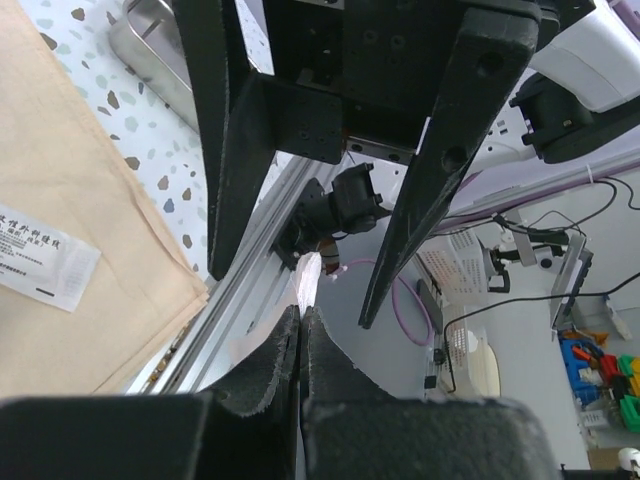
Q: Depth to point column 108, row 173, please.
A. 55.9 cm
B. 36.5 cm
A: B
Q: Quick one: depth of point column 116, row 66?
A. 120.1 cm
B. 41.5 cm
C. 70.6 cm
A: B
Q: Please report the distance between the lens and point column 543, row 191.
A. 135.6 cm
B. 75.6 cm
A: B
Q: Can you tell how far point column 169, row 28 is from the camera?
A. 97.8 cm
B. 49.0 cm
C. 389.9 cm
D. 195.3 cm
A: B
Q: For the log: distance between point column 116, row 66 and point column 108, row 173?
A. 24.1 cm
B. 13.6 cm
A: B
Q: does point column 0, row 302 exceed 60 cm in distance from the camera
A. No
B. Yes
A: A
